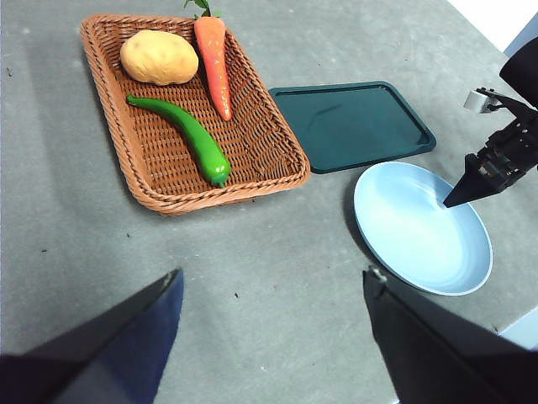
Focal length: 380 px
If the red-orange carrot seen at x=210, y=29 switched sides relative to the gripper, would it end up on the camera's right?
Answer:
yes
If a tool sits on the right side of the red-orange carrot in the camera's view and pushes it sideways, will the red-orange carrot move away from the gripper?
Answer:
yes
